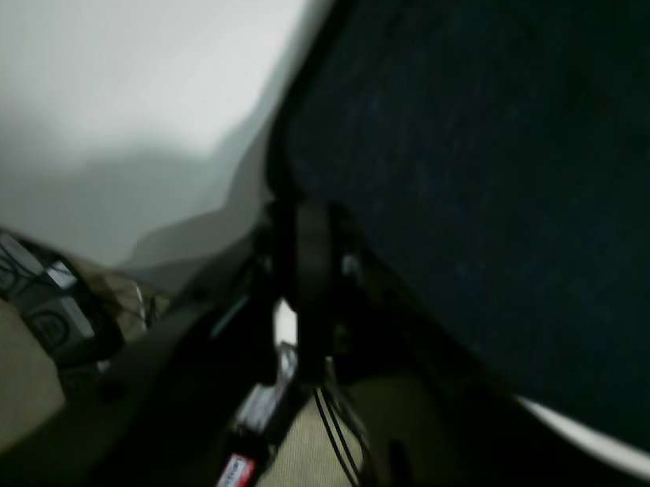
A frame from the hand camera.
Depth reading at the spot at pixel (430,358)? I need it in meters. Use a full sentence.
The spot at pixel (430,358) appears at a camera distance of 0.069 m.
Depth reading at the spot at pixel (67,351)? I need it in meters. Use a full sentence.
The spot at pixel (67,351) appears at a camera distance of 0.702 m.
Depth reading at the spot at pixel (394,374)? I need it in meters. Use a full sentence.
The spot at pixel (394,374) appears at a camera distance of 0.074 m.
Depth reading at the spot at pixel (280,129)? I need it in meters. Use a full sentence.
The spot at pixel (280,129) appears at a camera distance of 0.121 m.
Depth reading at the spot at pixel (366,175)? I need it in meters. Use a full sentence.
The spot at pixel (366,175) appears at a camera distance of 0.130 m.
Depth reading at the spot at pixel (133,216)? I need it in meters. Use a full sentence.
The spot at pixel (133,216) appears at a camera distance of 0.110 m.
